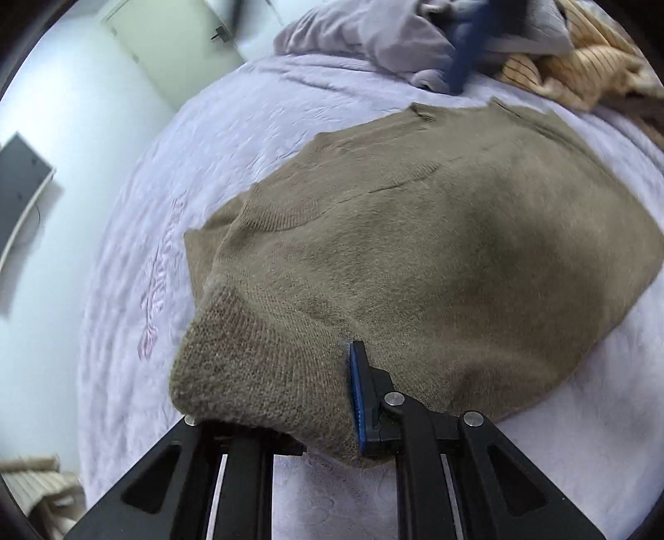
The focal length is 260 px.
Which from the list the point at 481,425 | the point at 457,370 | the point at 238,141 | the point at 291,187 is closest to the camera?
the point at 481,425

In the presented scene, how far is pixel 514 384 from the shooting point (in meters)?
0.11

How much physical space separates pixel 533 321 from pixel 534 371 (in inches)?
1.23

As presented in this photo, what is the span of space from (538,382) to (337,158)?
0.24 metres

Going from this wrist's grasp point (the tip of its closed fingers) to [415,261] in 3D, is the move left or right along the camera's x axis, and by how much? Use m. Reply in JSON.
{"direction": "right", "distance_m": 0.051}

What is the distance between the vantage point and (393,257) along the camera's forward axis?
155 mm

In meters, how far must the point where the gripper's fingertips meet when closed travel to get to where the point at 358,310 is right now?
0.03

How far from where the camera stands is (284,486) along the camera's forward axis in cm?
11.9

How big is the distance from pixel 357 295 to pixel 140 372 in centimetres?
23.0

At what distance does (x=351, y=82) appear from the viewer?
319 millimetres

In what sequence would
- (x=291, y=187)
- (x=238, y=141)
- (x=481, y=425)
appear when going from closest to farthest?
(x=481, y=425)
(x=291, y=187)
(x=238, y=141)

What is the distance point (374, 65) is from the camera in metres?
0.34

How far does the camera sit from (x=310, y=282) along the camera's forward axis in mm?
152

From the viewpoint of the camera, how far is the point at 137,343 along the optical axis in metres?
0.21

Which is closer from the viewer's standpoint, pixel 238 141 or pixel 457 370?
pixel 457 370

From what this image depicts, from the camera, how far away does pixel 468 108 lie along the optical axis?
0.22 metres

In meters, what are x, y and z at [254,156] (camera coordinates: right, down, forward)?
(-0.095, -0.151, 0.281)

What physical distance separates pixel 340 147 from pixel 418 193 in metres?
0.10

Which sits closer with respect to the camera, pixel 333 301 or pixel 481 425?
pixel 481 425

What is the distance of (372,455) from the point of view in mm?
68

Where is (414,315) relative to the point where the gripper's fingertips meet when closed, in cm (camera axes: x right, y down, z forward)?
(4.7, -1.4, 0.8)

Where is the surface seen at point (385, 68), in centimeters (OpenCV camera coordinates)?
(9.1, -35.6, 31.7)

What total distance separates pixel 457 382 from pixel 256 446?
103 millimetres

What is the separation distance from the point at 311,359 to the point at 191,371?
46 millimetres

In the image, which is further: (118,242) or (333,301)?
(118,242)

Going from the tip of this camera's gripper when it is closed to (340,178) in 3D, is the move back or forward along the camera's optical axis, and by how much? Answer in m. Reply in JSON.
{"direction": "forward", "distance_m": 0.075}

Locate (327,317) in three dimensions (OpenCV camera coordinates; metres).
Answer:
(-0.002, 0.021, 0.138)
